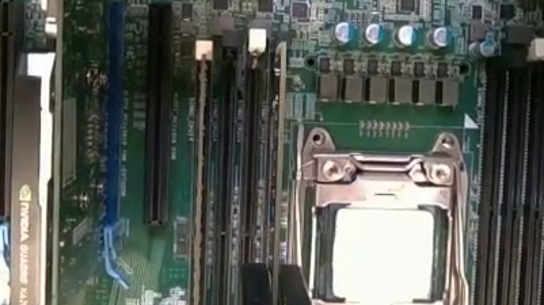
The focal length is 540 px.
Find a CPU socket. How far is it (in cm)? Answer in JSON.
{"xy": [377, 222], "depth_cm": 22.3}
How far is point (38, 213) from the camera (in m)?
0.154
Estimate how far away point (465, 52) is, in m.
0.229
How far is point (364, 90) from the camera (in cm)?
22.5
